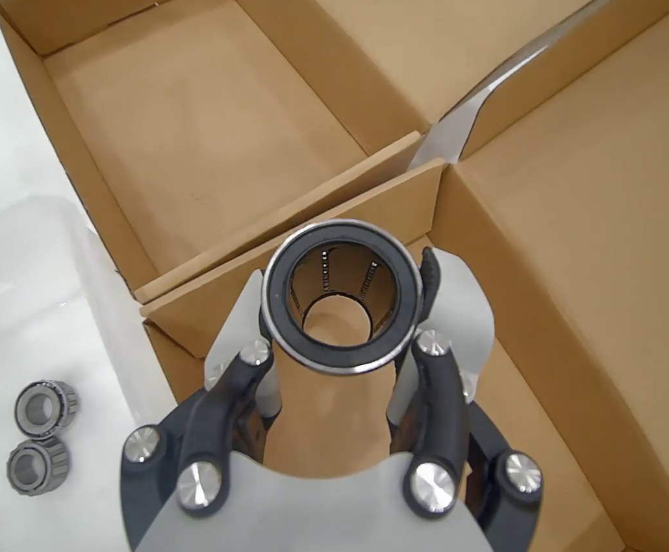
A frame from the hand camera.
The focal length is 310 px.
**The point at column 228, row 436 is how far from the point at column 565, row 427 (cm)?**
About 24.2 centimeters

**does the point at column 565, row 427 exceed 40 centimeters in distance from the camera**
No

**Determine whether the point at column 228, row 436 is positioned farther from the camera than the point at column 419, row 77.**
No

**The point at column 593, row 426 is how far from the camera (cm)?**
About 18.4 centimeters

**Does the point at column 324, row 309 appear deeper in the image than the point at column 408, row 315?**
Yes

**What's the depth of the point at column 164, row 509 in this frame (cm)?**
About 5.4 centimeters

